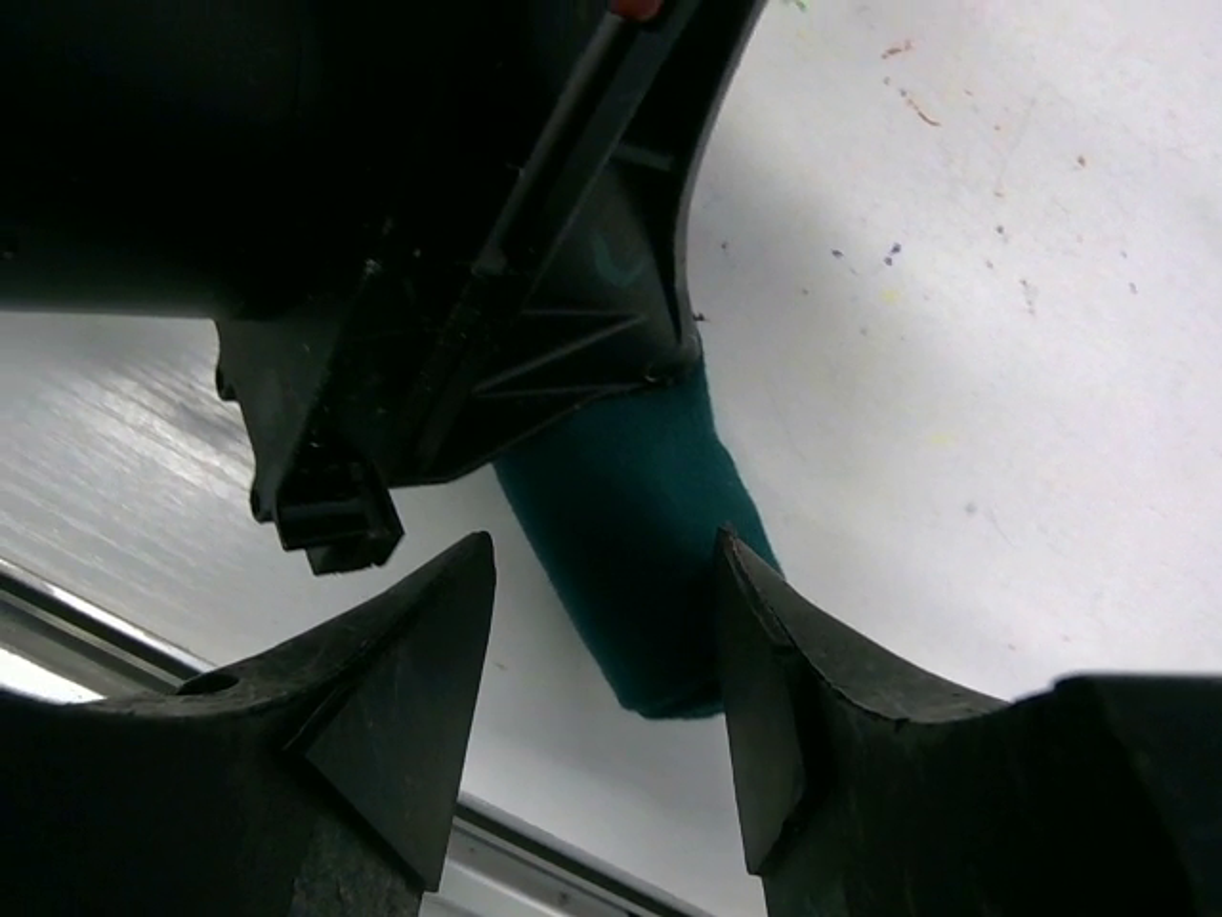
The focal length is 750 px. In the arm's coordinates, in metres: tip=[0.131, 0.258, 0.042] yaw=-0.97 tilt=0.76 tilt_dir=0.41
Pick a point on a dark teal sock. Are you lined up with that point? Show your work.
Dark teal sock: pixel (625, 491)
Where the gripper would land if it went straight down: (596, 541)
Gap right in the picture ≈ 0.006 m
Gap up in the picture ≈ 0.009 m
Picture right, in the arm's axes = (cos(yaw), sin(yaw)) = (cos(-0.97), sin(-0.97)) = (0.565, -0.825)
Picture up, in the arm's axes = (-sin(yaw), cos(yaw)) = (0.825, 0.565)
Move = gap right · picture right + gap up · picture up = 0.006 · (0.565, -0.825) + 0.009 · (0.825, 0.565) = (0.011, 0.000) m
Goal = tip + move = (0.131, 0.258) + (0.011, 0.000) = (0.142, 0.258) m
Length of the move = √(0.011² + 0.000²) = 0.011 m
Lined up (within 0.02 m)? 0.011 < 0.02, so yes
